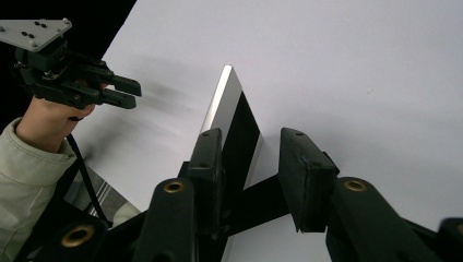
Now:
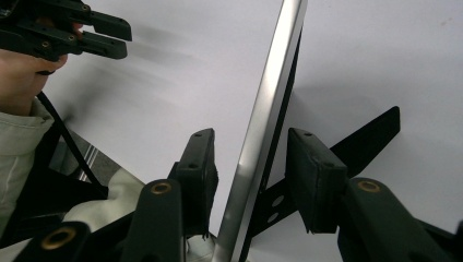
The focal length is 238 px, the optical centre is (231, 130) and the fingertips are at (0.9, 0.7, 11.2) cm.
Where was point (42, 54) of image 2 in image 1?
[73, 103]
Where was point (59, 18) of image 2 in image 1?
[91, 80]
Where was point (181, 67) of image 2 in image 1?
[182, 117]
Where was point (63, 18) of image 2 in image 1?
[94, 80]
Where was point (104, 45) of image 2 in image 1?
[118, 98]
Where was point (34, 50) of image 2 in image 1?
[68, 101]
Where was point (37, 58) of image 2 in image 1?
[70, 107]
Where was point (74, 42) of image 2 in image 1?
[97, 95]
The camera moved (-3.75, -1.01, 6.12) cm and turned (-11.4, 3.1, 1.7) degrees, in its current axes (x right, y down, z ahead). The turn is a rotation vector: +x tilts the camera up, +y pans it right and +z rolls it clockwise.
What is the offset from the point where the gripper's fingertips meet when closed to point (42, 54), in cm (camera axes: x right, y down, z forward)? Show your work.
Match in image 1: (73, 103)
Lens distortion: small
Without the rotation = (73, 103) rotated by (11.4, -3.1, -1.7) degrees = (45, 57)
Disparity in x = 45 - 42 = 3 px, too small to triangulate
Depth ~ 22.7 cm
Right of the camera ~ -18.2 cm
Down from the camera ~ -7.4 cm
Offset = (right, down, depth) - fingertips = (-18.2, -7.4, 22.7) - (0.9, 0.7, 11.2) = (-19.1, -8.1, 11.5) cm
Between the fingers? no
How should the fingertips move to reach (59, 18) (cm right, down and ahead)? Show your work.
Match in image 1: (91, 80)
Lens distortion: small, but the shift is too small to rely on once the turn is undone
Depth ~ 25.2 cm
Right of the camera ~ -18.4 cm
Down from the camera ~ -12.1 cm
Offset = (right, down, depth) - fingertips = (-18.4, -12.1, 25.2) - (0.9, 0.7, 11.2) = (-19.3, -12.8, 14.0) cm
Between the fingers? no
